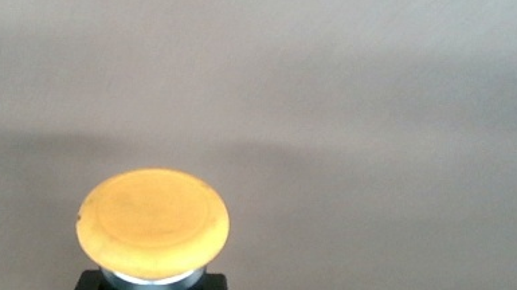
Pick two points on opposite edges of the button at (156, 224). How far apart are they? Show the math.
Real span ≈ 3.4 cm
Edge pixels: (105, 276), (201, 180)
Apparent span = √((201 - 105)² + (276 - 180)²) = 136 px
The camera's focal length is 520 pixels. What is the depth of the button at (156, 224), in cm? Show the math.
Distance from the camera = focal length · real span / apparent span = 520 · 3.4 / 136 = 13.0 cm
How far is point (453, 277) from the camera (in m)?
0.251
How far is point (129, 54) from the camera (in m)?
0.226
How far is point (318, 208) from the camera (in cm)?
24.3
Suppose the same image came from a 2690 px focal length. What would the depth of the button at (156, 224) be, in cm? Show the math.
Distance from the camera = focal length · real span / apparent span = 2690 · 3.4 / 136 = 67.2 cm
